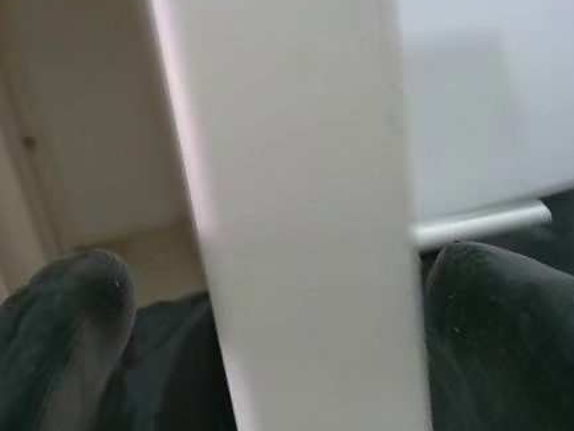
Distance of the point at x=432, y=284 from camera < 0.27 m? Reply YES or NO.
YES
Depth estimate for the point at x=347, y=131, please.
0.088 m
dist the point at x=243, y=81 to the point at x=347, y=131?
0.019 m
How far away does the point at x=341, y=279 sit from the point where this was shot?
0.094 m
What depth does the camera see the point at x=243, y=81 at?
0.085 m
dist the point at x=245, y=11 to the point at x=341, y=279?
0.047 m
